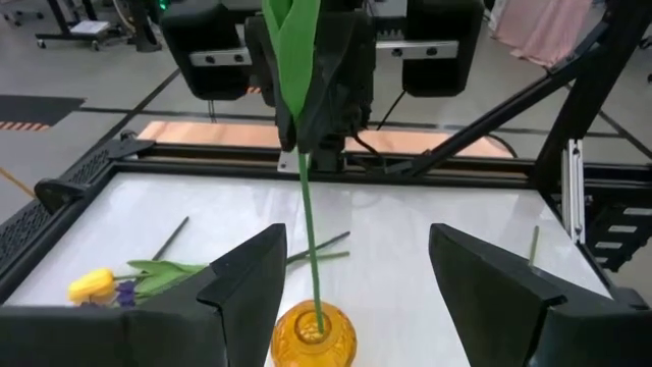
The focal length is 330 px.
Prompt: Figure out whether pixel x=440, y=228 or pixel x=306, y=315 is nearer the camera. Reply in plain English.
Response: The nearer to the camera, of pixel x=306, y=315 and pixel x=440, y=228, is pixel x=440, y=228.

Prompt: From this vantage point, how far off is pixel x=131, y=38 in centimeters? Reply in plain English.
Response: In this image, the depth of pixel x=131, y=38 is roughly 380.4 centimetres.

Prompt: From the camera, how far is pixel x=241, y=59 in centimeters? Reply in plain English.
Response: Relative to the camera, pixel x=241, y=59 sits at a depth of 21.7 centimetres.

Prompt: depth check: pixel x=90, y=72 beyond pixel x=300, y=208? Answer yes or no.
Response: yes

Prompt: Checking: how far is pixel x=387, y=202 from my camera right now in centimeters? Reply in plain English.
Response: Pixel x=387, y=202 is at a depth of 52.8 centimetres.

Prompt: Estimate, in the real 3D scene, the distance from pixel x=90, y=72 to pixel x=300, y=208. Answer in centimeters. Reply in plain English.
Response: As the crow flies, pixel x=90, y=72 to pixel x=300, y=208 is 364.4 centimetres.

